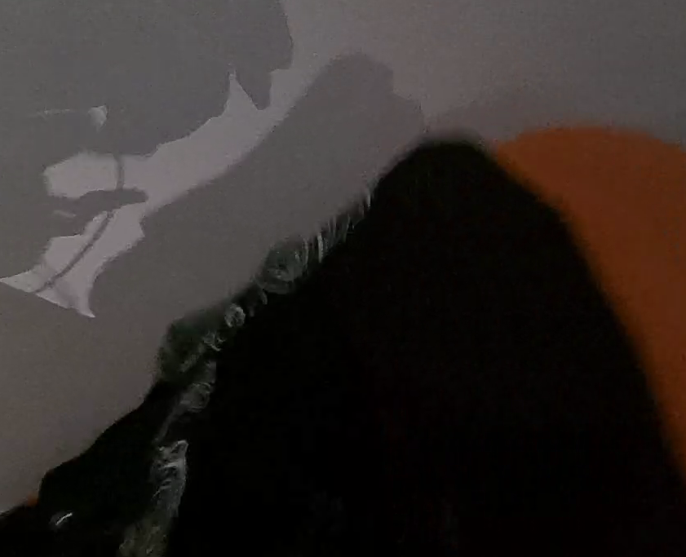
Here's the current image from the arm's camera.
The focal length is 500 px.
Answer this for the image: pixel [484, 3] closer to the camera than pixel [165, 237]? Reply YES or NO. YES.
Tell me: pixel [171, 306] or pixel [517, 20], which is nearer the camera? Pixel [517, 20].
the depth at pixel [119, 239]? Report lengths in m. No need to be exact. 0.54 m.
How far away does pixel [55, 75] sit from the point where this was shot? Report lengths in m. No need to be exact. 0.40 m.
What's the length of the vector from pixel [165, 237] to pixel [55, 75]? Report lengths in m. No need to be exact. 0.23 m.
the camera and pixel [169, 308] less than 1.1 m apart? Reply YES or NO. YES.
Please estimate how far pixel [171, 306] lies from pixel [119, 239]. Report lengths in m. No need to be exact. 0.12 m.
